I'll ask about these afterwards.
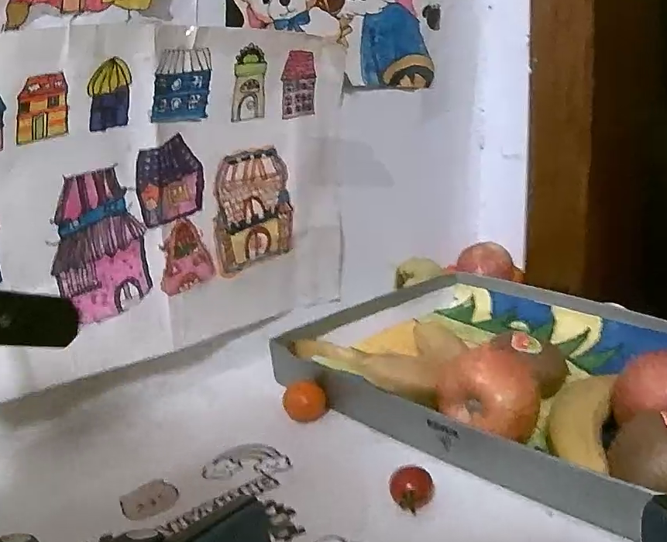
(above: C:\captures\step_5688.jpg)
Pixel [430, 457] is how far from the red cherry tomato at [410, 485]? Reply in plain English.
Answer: 5.2 centimetres
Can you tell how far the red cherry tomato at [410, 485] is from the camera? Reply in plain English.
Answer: Roughly 29.4 centimetres.
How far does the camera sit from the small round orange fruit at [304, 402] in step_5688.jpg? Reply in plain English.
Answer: About 39.5 centimetres from the camera.
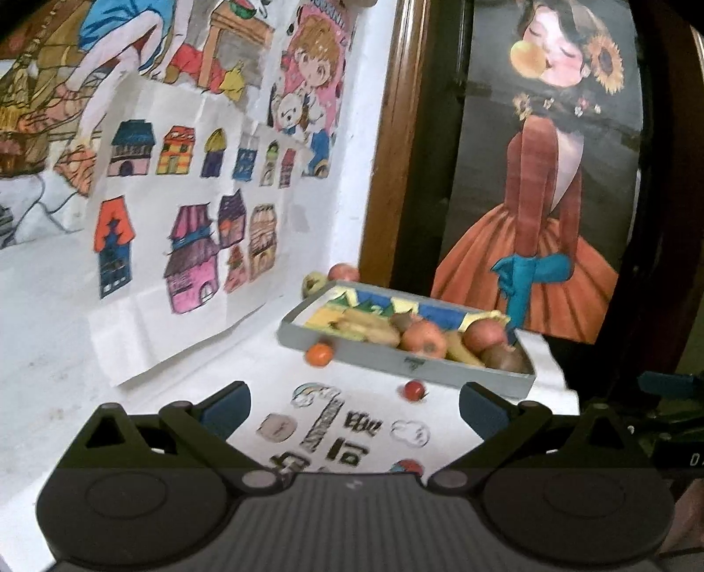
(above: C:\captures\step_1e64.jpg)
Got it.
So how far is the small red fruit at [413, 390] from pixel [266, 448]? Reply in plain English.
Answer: Estimated: 17.5 centimetres.
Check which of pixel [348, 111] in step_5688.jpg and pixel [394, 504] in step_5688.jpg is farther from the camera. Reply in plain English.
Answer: Pixel [348, 111] in step_5688.jpg is farther.
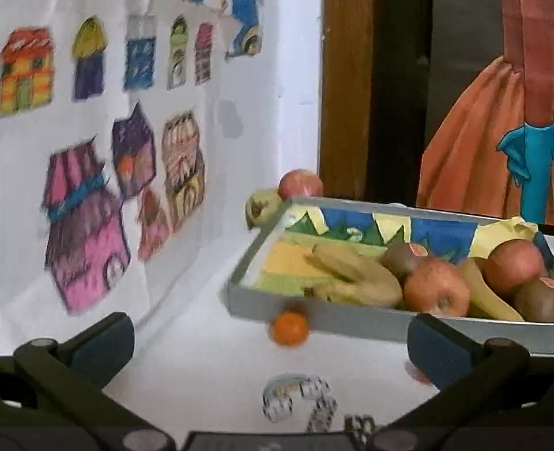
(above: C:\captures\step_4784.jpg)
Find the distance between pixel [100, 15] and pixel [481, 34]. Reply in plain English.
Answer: Estimated: 72.7 centimetres.
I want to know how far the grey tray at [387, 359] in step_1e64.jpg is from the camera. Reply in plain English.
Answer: The camera is 39.8 centimetres from the grey tray at [387, 359] in step_1e64.jpg.
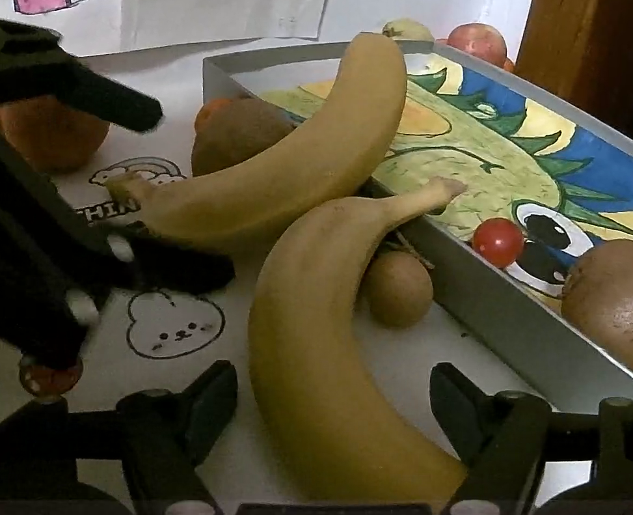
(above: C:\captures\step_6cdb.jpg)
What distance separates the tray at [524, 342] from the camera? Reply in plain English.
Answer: Close to 16.8 centimetres.
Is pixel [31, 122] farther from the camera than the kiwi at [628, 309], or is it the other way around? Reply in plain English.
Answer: It's pixel [31, 122].
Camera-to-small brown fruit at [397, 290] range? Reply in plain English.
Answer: It's about 18.4 centimetres away.
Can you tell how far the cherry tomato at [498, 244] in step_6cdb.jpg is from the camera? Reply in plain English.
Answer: The depth is 20.7 centimetres.
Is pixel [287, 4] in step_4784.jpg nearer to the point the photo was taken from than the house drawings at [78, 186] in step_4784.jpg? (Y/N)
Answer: N.
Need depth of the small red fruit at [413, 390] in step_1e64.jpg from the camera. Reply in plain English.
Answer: 35.3 centimetres, roughly.
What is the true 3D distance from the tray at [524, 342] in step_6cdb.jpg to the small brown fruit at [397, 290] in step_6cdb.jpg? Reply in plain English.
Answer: 5.3 centimetres
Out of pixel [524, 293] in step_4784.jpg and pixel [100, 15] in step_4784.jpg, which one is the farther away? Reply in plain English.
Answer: It would be pixel [524, 293] in step_4784.jpg.
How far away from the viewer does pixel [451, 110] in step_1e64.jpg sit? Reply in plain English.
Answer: Estimated at 74.9 centimetres.
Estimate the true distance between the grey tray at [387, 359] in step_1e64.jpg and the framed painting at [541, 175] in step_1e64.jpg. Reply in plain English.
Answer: It comes to 72.6 centimetres.
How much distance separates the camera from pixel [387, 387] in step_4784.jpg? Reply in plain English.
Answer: Its depth is about 31.3 centimetres.
